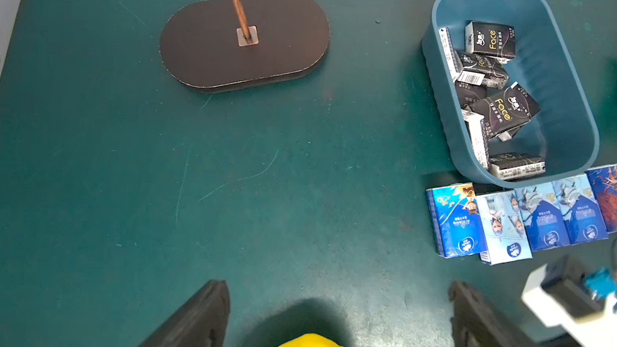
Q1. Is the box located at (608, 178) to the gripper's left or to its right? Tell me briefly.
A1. My answer: right.

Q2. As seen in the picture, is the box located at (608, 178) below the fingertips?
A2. No.

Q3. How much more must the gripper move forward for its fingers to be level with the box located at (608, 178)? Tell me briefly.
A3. About 0.219 m.

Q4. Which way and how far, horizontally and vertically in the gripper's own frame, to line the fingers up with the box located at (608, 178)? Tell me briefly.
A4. Move 0.336 m right and 0.096 m down.

